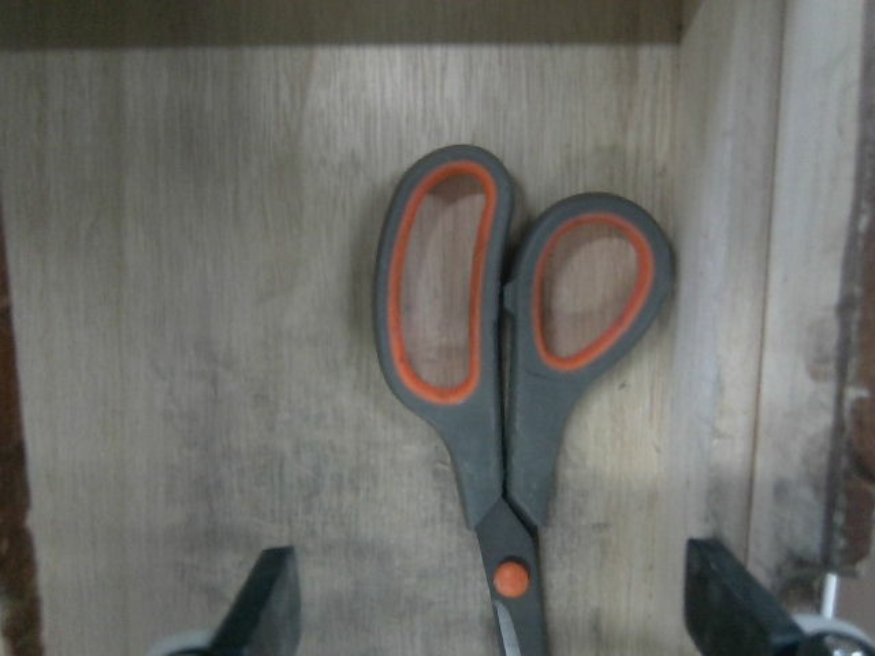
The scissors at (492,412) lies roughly 37 mm from the fingertips.
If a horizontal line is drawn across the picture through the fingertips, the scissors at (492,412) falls above it.
